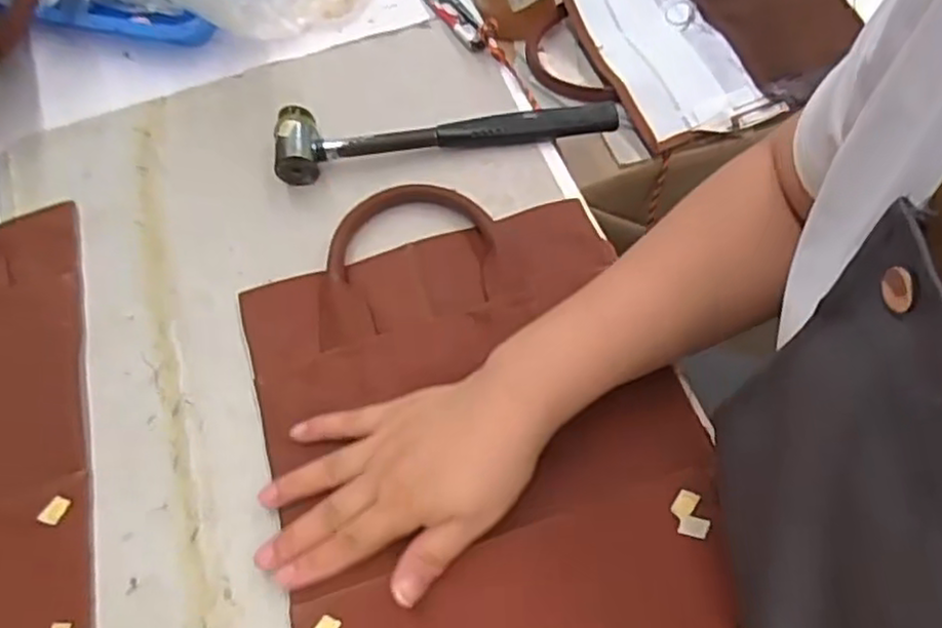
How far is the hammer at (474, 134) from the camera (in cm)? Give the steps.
Edges: (273, 134), (618, 129)
Actual size across the view ~ 24.6 cm
Size in pixels = sqrt((618 - 273)**2 + (134 - 129)**2) = 345 px
Focal length ~ 710 px
Distance from the camera = focal length * actual size / size in pixels = 710 * 24.6 / 345 = 50.6 cm
